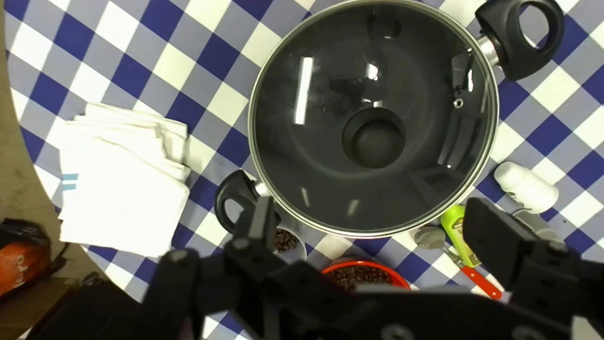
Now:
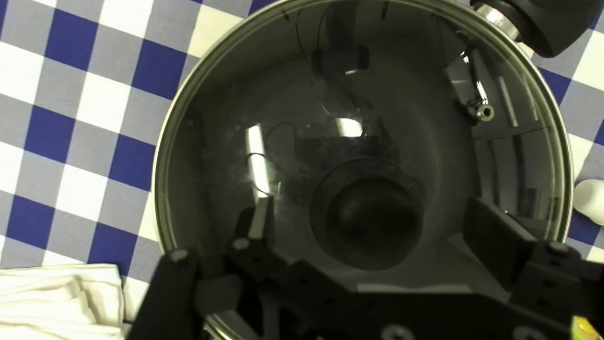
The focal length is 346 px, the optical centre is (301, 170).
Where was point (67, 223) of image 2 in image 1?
[158, 86]
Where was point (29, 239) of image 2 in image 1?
[126, 88]
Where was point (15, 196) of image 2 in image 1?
[124, 54]
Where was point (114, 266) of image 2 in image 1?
[185, 125]
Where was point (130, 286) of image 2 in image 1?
[191, 142]
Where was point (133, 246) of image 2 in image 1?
[200, 115]
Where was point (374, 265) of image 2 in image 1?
[372, 164]
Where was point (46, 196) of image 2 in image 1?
[147, 60]
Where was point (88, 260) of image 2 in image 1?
[166, 115]
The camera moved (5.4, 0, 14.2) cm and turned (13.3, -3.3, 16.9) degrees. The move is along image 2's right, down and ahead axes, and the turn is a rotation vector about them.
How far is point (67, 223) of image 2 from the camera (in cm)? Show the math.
Match in image 1: (158, 86)
Lens distortion: small
Corrected for the turn = (158, 86) rotated by (-13.3, 3.3, -16.9) degrees = (177, 208)
Parallax in x = 177 - 67 = 110 px
Pixels from centre = 177 - 301 = -124 px
Depth = (focal length × move right - pixels from centre × move ahead) / parallax = (346 × 5.4 - (-124) × 14.2) / 110 = (1868.4 - (-1760.8)) / 110 = 3629.2 / 110 = 33.0 cm
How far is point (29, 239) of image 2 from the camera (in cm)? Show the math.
Match in image 1: (126, 88)
Lens distortion: small
Corrected for the turn = (126, 88) rotated by (-13.3, 3.3, -16.9) degrees = (148, 219)
Parallax in x = 148 - 29 = 119 px
Pixels from centre = 148 - 301 = -153 px
Depth = (focal length × move right - pixels from centre × move ahead) / parallax = (346 × 5.4 - (-153) × 14.2) / 119 = (1868.4 - (-2172.6)) / 119 = 4041 / 119 = 34.0 cm
